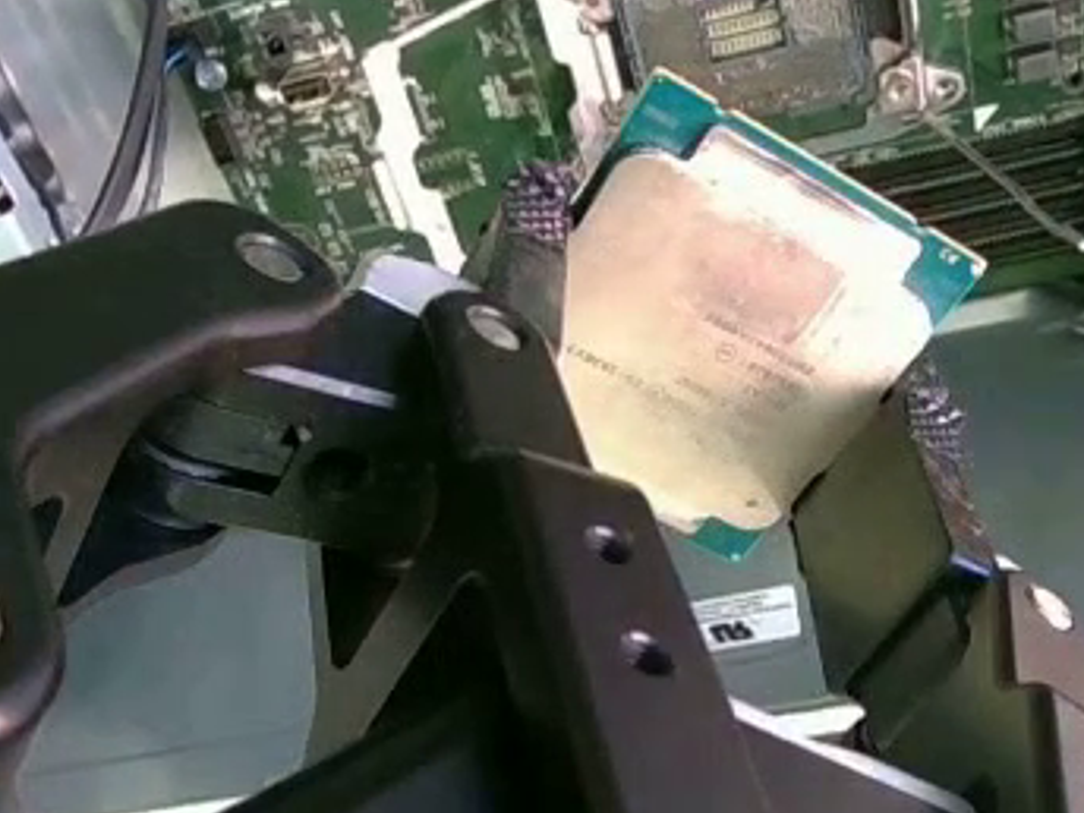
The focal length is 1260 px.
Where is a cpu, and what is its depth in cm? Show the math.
Location: (751, 326)
Endpoints: (570, 234), (866, 415)
Span in the image = √((866 − 570)² + (415 − 234)²) = 347 px
Physical span ≈ 4.0 cm
Depth = focal length × physical span ÷ span in the image = 1260 × 4.0 ÷ 347 = 14.5 cm
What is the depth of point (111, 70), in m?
0.334
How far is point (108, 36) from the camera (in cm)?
32.9
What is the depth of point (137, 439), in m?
0.098
